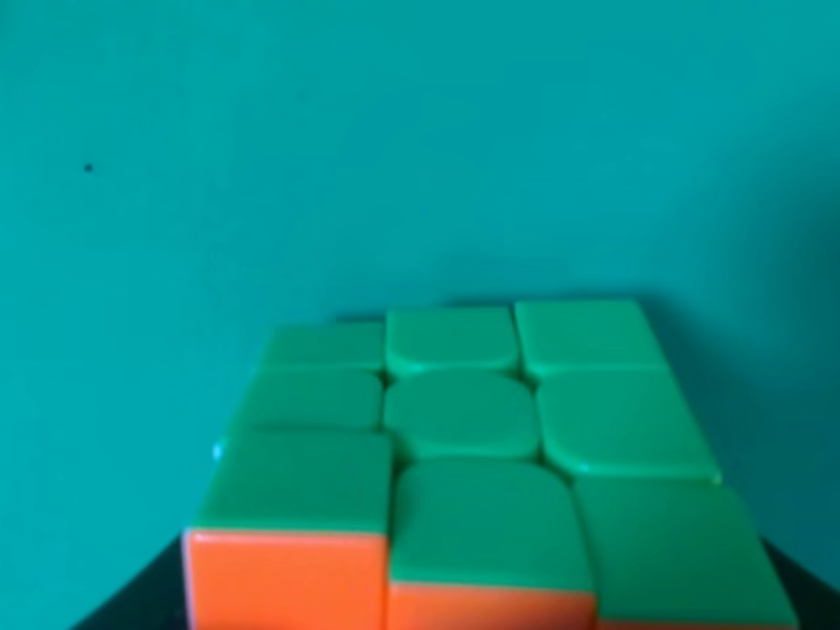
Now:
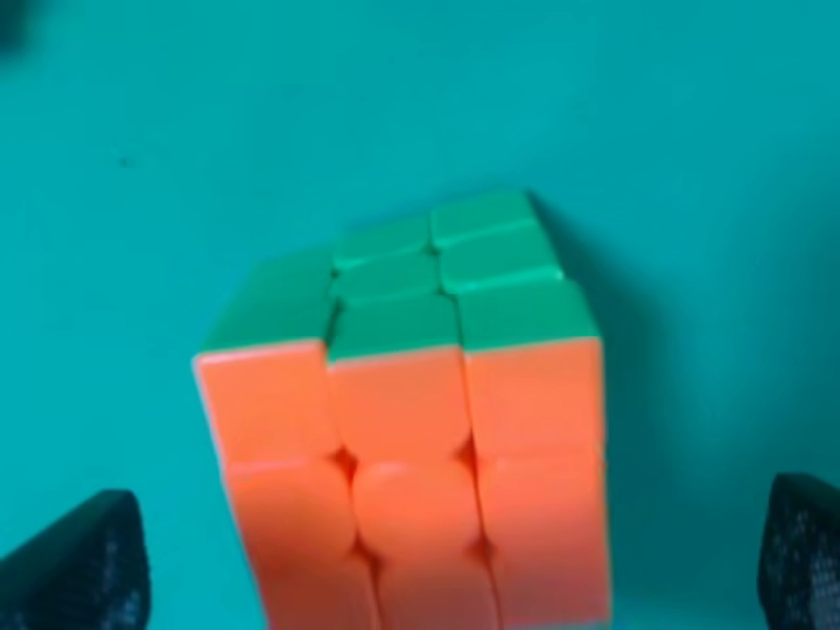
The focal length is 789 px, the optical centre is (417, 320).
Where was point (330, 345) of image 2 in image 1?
moved
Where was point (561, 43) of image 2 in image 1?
[621, 45]
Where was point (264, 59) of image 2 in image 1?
[253, 47]
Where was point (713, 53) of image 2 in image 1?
[806, 66]
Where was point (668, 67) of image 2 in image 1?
[750, 80]
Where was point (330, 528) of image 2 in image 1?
out of view
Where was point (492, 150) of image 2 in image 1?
[528, 170]
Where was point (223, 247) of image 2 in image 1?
[197, 270]
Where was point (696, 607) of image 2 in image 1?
out of view
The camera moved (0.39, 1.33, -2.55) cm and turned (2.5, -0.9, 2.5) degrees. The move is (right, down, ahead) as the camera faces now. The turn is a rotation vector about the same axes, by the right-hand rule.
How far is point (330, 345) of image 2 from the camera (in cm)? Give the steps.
Same point in image 1: it moved, so can't triangulate
Estimated depth ≈ 10.8 cm
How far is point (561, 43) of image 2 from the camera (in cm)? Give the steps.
Same point in image 1: (621, 45)
Lens distortion: small
Without the rotation = (621, 45) rotated by (-2.5, 0.9, -2.5) degrees = (620, 73)
Disparity in x = 620 − 561 = 59 px
Pixels from centre = 620 − 417 = 203 px
Depth = (focal length × move right − pixels from centre × move ahead) / disparity = (789 × 0.39 − 203 × (-2.55)) / 59 = (307.71 − (-517.65)) / 59 = 825.36 / 59 = 14.0 cm
